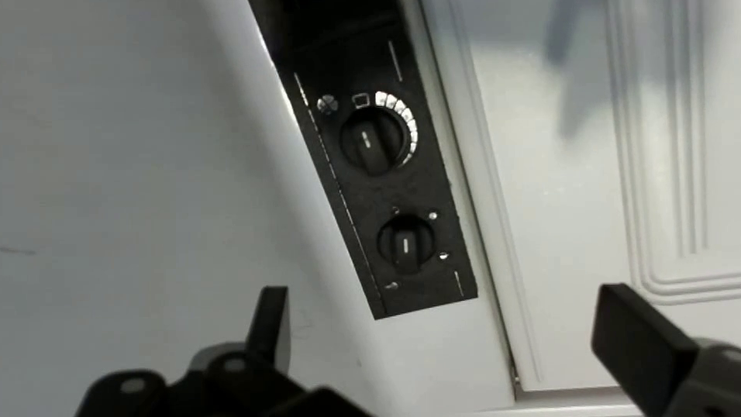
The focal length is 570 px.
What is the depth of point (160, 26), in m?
0.187
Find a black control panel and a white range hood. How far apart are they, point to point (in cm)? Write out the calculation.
Black control panel: at (383, 194), depth ~ 23.8 cm
White range hood: at (113, 164), depth ~ 17.5 cm
Offset across the image ~ 8.8 cm
Depth offset = 23.8 - 17.5 = 6.3 cm
Straight-line distance = sqrt(offset across the image**2 + depth offset**2) = sqrt(8.8**2 + 6.3**2) = 10.8 cm
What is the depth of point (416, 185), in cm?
23.6
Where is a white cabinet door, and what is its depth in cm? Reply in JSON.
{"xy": [561, 217], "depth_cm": 24.4}
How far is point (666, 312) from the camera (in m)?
0.259
